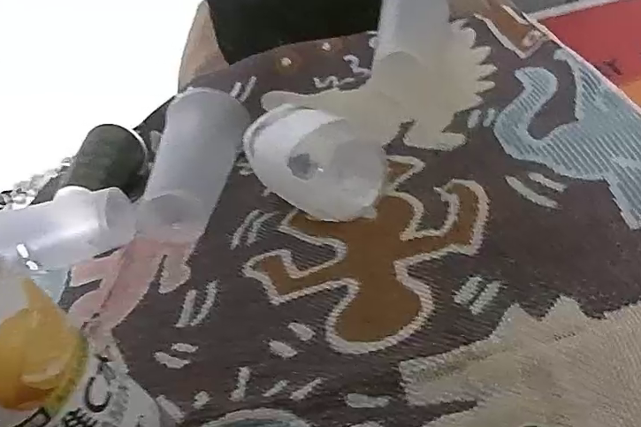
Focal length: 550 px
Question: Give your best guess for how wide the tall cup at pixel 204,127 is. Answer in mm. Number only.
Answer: 66

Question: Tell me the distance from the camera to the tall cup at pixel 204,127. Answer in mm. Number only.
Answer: 480

